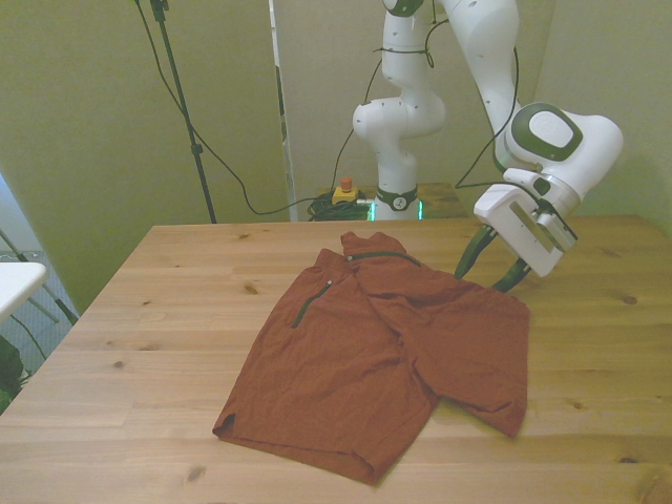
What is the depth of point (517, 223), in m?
0.666
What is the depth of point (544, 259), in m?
0.708
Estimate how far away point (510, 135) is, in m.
0.678
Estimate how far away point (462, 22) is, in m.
0.708
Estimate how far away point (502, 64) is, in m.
0.755
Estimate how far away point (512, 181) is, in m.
0.659
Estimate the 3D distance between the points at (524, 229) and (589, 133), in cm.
17.8
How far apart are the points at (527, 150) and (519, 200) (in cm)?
8.6
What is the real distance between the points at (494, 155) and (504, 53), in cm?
18.1
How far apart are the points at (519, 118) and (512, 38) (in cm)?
16.3
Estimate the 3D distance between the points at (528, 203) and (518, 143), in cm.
10.2
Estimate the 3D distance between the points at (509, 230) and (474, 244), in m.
0.059
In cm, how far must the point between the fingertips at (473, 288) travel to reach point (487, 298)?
4.0
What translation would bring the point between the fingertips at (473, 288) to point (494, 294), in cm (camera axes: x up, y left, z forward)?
-1.2, -4.0, 1.1
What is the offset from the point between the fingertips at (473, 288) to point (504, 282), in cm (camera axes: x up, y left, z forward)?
0.8, -5.8, 0.8
